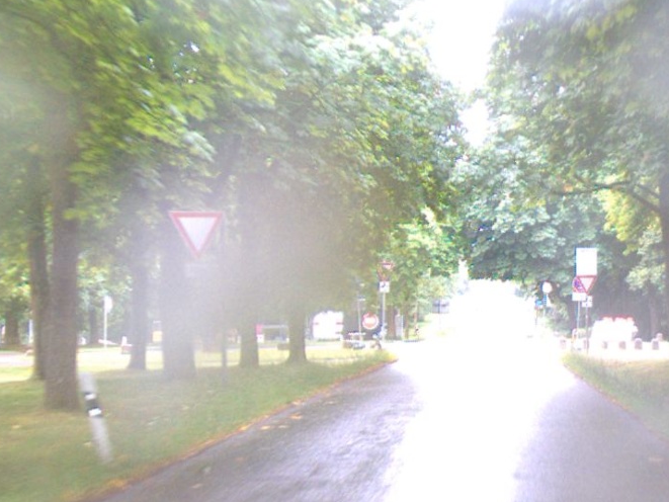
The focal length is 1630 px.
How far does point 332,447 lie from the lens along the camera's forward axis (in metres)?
18.3

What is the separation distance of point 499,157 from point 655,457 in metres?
34.5

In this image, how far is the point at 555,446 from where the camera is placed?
1817 centimetres

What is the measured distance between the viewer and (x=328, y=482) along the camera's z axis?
14.8m

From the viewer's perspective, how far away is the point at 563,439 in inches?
742

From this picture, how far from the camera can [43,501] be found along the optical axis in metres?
13.8

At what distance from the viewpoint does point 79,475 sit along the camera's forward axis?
15165 mm

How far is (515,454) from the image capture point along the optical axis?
678 inches

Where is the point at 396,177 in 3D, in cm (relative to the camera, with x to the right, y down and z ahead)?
(172, -193, 4543)

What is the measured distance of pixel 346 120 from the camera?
3884 centimetres

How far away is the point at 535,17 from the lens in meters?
26.2

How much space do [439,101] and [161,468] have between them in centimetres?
2801

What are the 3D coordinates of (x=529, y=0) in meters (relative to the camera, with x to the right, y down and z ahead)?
(3.02, -3.71, 25.33)

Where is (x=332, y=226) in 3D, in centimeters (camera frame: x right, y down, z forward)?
(-3, -66, 4729)
